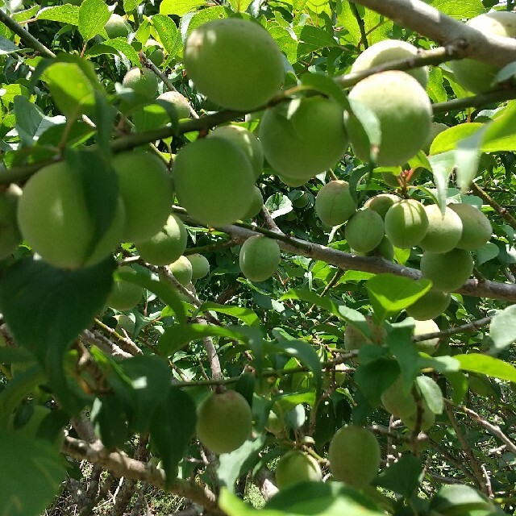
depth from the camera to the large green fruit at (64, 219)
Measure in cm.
It's roughly 31.8 cm from the lens.

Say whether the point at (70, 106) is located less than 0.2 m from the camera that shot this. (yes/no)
no

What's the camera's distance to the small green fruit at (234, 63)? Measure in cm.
Somewhere near 34.7 cm.

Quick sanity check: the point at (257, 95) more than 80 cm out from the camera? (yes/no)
no

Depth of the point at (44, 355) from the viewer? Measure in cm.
I'd estimate 32.1 cm.

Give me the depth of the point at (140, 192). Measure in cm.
Looks like 34.1 cm.

